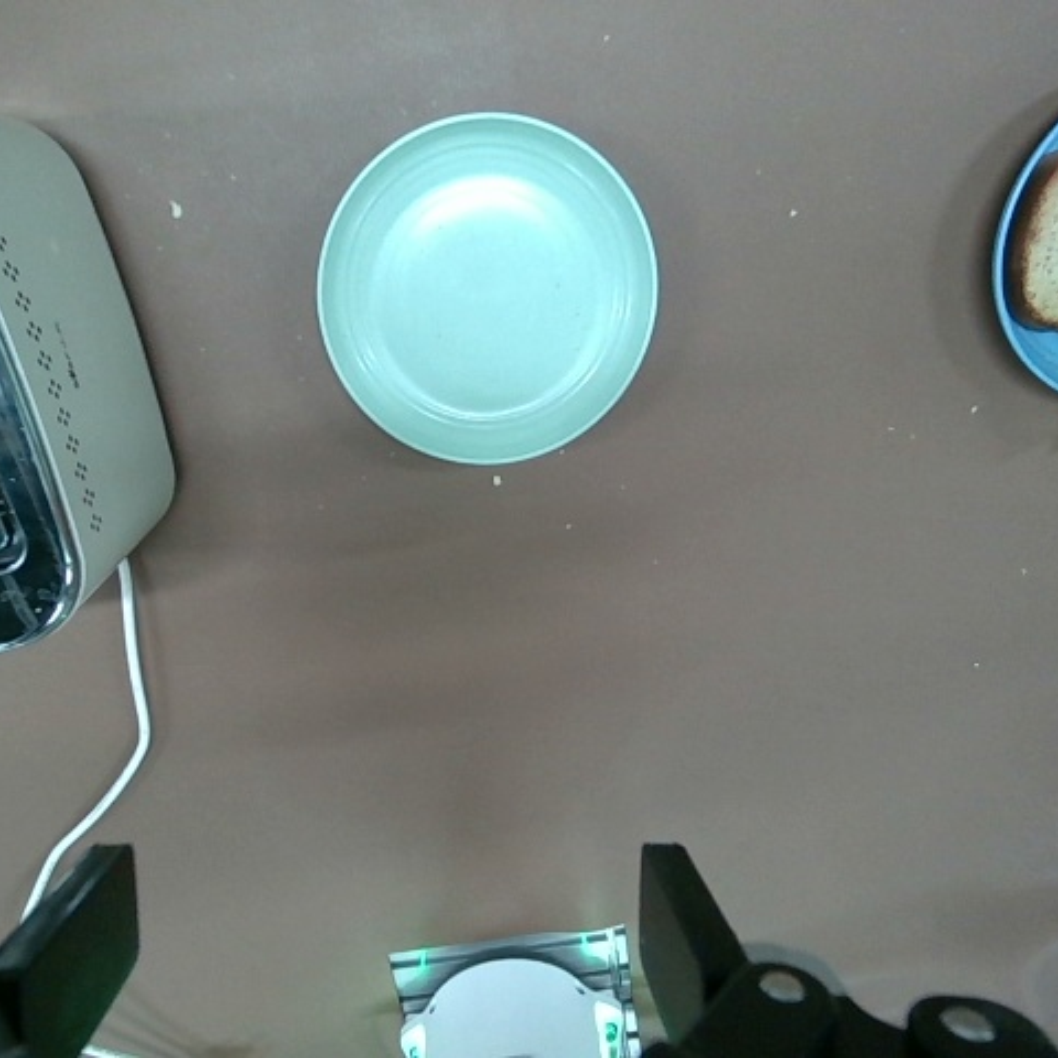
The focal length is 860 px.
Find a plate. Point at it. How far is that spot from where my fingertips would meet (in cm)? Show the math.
Where the fingertips would meet: pixel (392, 861), depth ≈ 16.4 cm
Plate: pixel (490, 274), depth ≈ 51.1 cm
Ahead = object depth − fingertip depth = 51.1 − 16.4 = 34.7 cm
Right of the fingertips ≈ 3.7 cm
Down from the fingertips ≈ -22.0 cm
Total distance = √(ahead² + right² + down²) = √(34.7² + 3.7² + (-22.0)²) = 41.3 cm
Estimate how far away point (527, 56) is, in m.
0.477
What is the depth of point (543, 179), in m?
0.488
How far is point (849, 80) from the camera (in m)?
0.485
